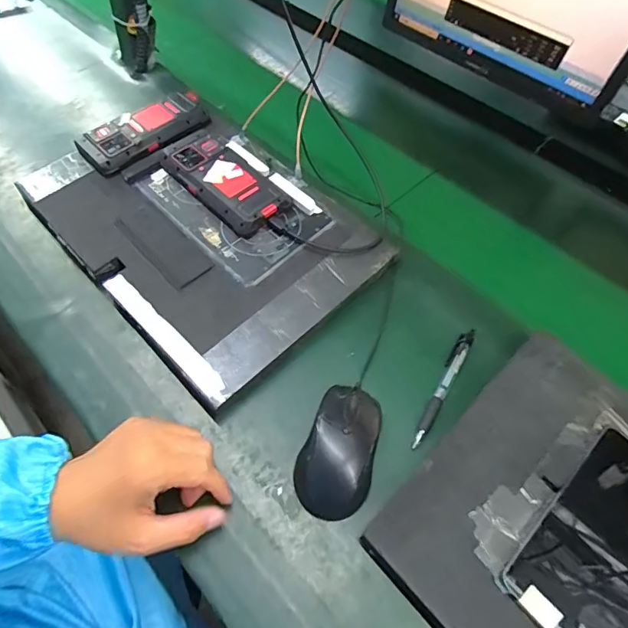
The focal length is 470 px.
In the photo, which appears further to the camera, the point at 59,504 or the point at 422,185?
the point at 422,185

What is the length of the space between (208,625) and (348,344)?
2.167 feet

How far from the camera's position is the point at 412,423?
45.9cm

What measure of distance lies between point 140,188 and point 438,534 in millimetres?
457

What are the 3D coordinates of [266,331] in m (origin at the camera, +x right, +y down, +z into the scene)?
(-0.047, 0.016, 0.462)

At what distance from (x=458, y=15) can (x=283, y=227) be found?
0.437m

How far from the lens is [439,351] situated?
1.619 ft

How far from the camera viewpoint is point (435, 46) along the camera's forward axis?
70.5 centimetres

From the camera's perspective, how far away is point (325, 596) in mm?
388

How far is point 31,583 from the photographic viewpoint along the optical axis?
18.68 inches

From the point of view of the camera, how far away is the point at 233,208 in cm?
50.6

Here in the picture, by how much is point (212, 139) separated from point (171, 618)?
53.9 cm

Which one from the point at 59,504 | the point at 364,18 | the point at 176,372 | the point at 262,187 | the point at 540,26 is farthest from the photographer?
the point at 364,18

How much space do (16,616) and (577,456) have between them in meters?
0.510

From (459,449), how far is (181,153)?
1.412 ft

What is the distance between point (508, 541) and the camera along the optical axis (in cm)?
39.7

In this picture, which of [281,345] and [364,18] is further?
[364,18]

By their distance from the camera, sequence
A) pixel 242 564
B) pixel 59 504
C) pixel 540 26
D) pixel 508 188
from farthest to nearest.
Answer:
pixel 508 188 → pixel 540 26 → pixel 242 564 → pixel 59 504

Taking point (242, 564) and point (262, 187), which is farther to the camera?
point (262, 187)

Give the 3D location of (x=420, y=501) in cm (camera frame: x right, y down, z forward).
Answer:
(8.3, 14.6, 40.2)

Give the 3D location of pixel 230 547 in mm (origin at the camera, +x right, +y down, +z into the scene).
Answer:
(-67, 181, 392)

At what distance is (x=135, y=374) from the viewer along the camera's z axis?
456mm

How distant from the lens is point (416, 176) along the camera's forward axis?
0.639m
